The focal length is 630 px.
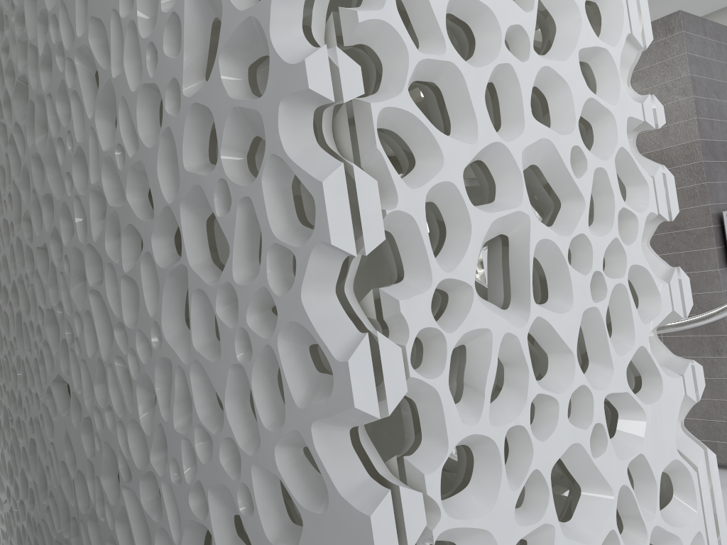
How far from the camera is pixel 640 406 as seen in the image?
159 centimetres

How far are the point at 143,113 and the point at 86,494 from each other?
67.9 inches

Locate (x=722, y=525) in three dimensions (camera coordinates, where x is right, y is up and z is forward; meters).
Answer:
(1.03, -0.72, 1.80)

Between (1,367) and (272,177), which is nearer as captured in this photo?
(272,177)

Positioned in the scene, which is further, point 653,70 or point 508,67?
point 653,70

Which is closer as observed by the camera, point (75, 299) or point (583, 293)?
point (583, 293)

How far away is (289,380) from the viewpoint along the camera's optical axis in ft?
3.94

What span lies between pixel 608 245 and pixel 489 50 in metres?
0.60

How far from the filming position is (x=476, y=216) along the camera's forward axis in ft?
4.17

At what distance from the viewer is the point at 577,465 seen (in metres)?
1.45

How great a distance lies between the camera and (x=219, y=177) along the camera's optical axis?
1326mm

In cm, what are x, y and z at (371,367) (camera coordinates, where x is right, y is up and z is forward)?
(1, -16, 107)

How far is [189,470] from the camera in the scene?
1656 millimetres

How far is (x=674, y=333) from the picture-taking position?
4.06 m

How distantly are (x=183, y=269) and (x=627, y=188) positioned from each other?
121 centimetres

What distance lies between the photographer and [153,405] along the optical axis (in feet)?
6.23

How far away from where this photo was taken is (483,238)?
1279mm

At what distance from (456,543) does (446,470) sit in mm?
1344

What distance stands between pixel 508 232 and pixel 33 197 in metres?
2.15

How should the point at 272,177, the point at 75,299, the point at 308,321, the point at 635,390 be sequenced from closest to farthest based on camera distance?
the point at 308,321
the point at 272,177
the point at 635,390
the point at 75,299

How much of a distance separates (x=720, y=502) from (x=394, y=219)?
1394 mm

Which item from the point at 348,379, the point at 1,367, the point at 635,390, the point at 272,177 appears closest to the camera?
the point at 348,379

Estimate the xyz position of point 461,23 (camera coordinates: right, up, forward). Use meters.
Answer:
(0.23, 0.59, 1.49)
